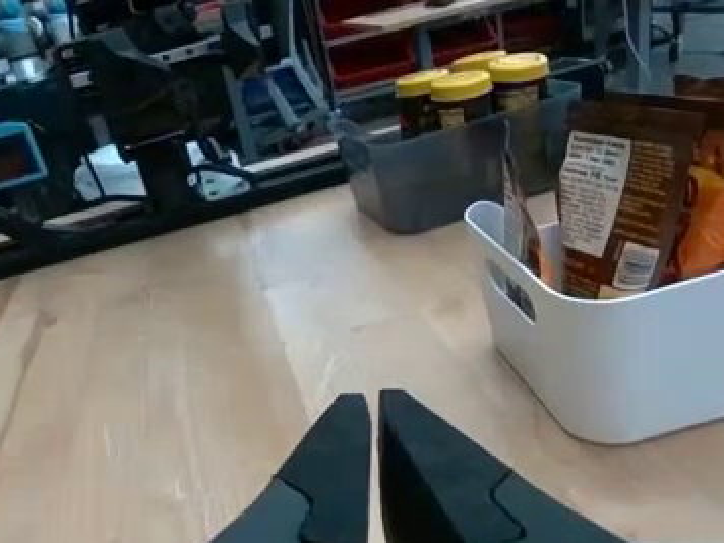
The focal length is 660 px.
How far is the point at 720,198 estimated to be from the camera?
0.331m

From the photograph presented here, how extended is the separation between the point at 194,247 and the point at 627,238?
428mm

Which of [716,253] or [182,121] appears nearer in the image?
[716,253]

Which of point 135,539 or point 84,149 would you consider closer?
point 135,539

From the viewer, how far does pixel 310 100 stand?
325.9cm

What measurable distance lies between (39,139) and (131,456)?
8.464 ft

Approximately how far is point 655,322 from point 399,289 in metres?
0.234

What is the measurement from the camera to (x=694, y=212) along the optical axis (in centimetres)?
33.5

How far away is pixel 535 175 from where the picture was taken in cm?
59.0

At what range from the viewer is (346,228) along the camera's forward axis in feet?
2.017

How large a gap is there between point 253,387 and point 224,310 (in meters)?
0.120

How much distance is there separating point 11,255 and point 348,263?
38.4cm

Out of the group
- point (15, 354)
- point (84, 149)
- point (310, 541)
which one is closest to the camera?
point (310, 541)

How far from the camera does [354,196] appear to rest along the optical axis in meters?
0.647

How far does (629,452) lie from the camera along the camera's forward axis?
305 millimetres

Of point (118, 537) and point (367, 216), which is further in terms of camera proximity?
point (367, 216)

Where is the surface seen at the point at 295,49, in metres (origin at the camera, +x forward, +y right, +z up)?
(3.264, -0.331, 1.081)

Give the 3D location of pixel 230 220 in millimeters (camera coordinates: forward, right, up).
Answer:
(704, -142, 54)

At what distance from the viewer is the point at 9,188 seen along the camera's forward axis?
8.328ft

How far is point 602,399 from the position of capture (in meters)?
0.291

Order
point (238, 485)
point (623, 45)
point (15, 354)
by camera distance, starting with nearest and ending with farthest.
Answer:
point (238, 485) → point (15, 354) → point (623, 45)

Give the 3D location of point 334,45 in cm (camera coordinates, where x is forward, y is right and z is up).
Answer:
(454.0, -19.8, 152.3)

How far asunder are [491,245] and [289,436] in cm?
14.7
